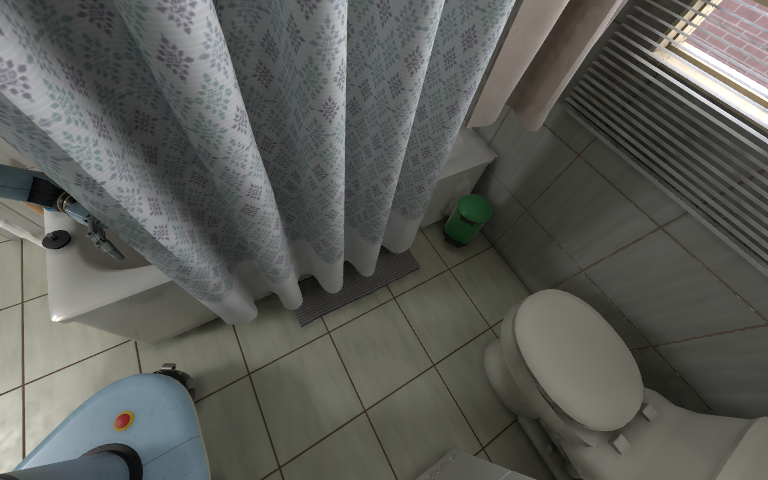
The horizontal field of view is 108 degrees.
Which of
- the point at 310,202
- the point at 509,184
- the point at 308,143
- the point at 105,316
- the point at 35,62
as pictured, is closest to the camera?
the point at 35,62

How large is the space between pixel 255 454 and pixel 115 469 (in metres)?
0.407

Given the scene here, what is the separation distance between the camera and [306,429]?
1029mm

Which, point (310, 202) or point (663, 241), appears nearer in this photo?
point (310, 202)

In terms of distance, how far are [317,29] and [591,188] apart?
1047 millimetres

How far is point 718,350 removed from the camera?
861mm

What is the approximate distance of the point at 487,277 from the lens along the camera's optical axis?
1451 millimetres

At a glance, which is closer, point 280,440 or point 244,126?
point 244,126

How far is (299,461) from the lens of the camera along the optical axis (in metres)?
0.981

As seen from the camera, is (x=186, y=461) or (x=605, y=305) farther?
(x=605, y=305)

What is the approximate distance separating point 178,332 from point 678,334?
1797mm

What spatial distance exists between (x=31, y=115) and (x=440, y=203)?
4.237 ft

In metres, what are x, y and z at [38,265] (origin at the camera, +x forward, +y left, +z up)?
(1.186, 1.451, -0.107)

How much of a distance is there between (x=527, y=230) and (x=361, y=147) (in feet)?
3.164

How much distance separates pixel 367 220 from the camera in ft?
2.963

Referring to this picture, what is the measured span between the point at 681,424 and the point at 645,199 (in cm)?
64.8

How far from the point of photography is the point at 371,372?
45.43 inches

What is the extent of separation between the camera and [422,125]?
29.43 inches

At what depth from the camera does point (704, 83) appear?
689 mm

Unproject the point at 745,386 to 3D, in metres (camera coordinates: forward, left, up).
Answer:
(0.837, -1.072, -0.434)

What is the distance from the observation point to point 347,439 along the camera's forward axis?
1.031 meters

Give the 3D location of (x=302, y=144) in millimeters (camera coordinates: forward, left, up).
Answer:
(549, 159, 186)

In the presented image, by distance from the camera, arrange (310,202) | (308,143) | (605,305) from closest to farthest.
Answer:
(308,143)
(310,202)
(605,305)
